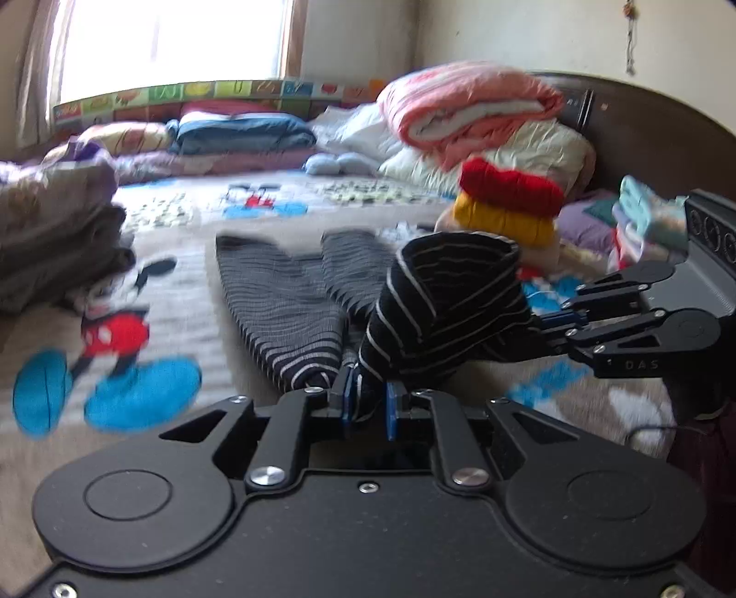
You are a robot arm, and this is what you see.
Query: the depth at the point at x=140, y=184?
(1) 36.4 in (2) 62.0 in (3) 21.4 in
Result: 1
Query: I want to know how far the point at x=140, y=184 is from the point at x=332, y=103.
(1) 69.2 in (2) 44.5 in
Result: 2
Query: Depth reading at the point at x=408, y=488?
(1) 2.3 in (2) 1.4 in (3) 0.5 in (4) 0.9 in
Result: 1
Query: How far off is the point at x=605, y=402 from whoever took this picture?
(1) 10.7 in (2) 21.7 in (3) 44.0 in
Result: 1
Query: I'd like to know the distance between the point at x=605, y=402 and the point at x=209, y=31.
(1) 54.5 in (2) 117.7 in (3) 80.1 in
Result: 3
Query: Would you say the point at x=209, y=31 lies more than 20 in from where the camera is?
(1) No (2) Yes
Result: 2
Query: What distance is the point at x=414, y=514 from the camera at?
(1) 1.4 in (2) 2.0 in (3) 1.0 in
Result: 2
